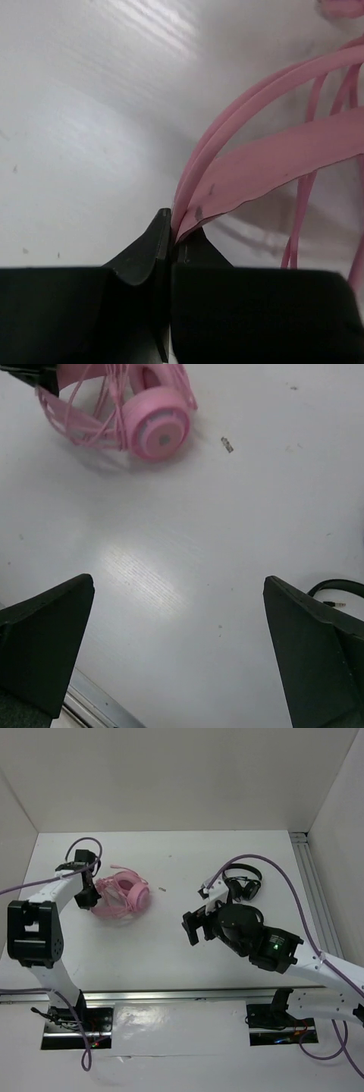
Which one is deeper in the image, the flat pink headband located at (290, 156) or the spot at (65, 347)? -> That would be the flat pink headband located at (290, 156).
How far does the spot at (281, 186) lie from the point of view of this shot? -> It's 18.0 cm away.
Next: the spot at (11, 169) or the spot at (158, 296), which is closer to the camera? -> The spot at (158, 296) is nearer the lens.
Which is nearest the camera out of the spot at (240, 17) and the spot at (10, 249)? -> I'd say the spot at (240, 17).
